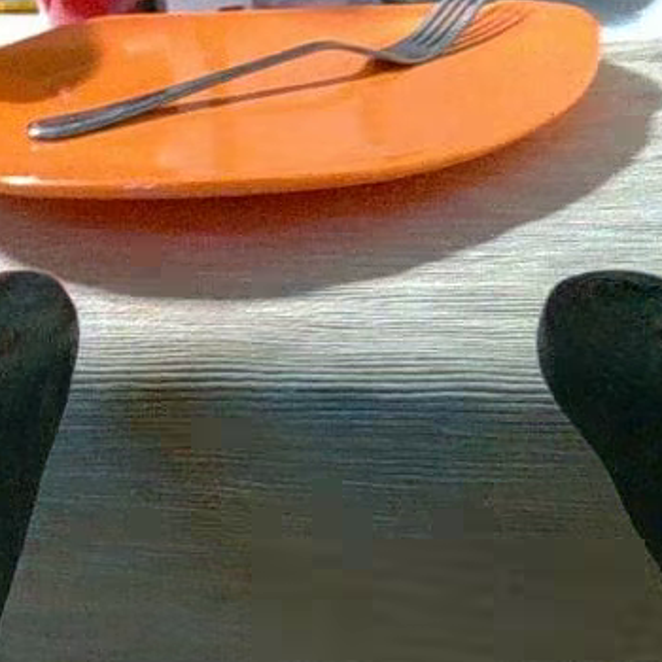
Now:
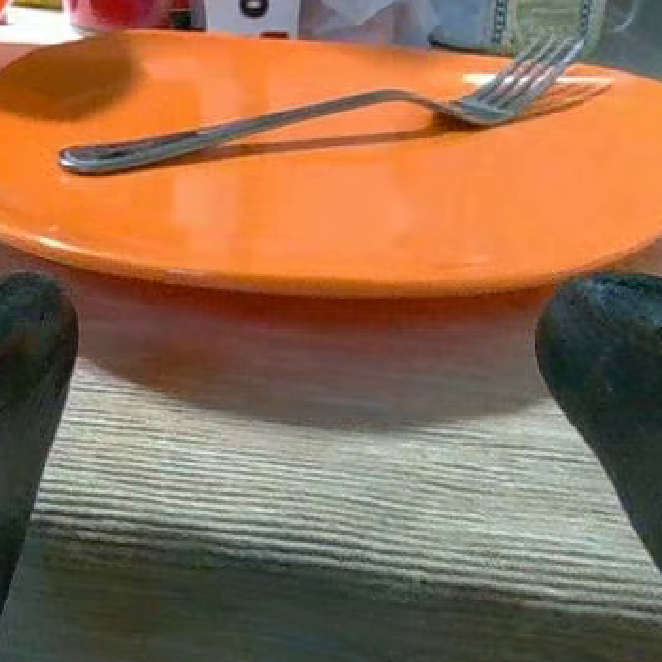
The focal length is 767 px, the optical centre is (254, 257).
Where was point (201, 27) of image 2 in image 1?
[162, 9]
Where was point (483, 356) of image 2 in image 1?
[379, 237]
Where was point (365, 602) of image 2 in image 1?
[261, 411]
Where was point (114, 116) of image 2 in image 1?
[81, 91]
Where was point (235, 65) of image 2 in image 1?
[190, 38]
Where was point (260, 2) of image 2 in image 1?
out of view
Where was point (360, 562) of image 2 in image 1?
[255, 382]
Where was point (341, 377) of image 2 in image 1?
[256, 263]
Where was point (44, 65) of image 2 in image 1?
[16, 55]
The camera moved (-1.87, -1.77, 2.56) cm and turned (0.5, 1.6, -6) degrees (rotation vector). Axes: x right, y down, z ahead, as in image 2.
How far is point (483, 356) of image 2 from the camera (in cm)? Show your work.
In image 1: (379, 237)
Lens distortion: small
Corrected for the turn = (379, 237) rotated by (-0.5, -1.6, 6) degrees = (358, 256)
Shift in x = 358 - 483 = -125 px
Pixels from centre = 358 - 254 = 104 px
Depth = (focal length * move right - pixels from centre * move ahead) / shift = (767 * (-1.87) - 104 * 2.56) / (-125) = (-1434.29 - 266.24) / (-125) = -1700.53 / (-125) = 13.6 cm
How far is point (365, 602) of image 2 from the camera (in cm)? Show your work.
In image 1: (261, 411)
Lens distortion: small
Corrected for the turn = (261, 411) rotated by (-0.5, -1.6, 6) degrees = (223, 417)
Shift in y = 417 - 602 = -185 px
Pixels from centre = 417 - 257 = 160 px
Depth = (focal length * move down - pixels from centre * move ahead) / shift = (767 * (-1.77) - 160 * 2.56) / (-185) = (-1357.59 - 409.6) / (-185) = -1767.19 / (-185) = 9.6 cm
